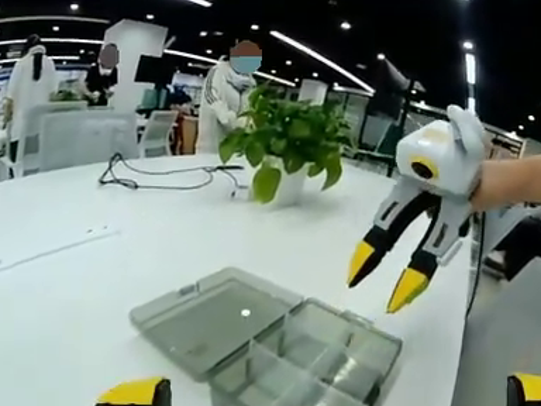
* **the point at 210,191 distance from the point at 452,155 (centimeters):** 67.9
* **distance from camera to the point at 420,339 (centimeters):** 32.0
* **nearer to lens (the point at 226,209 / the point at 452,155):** point at 452,155
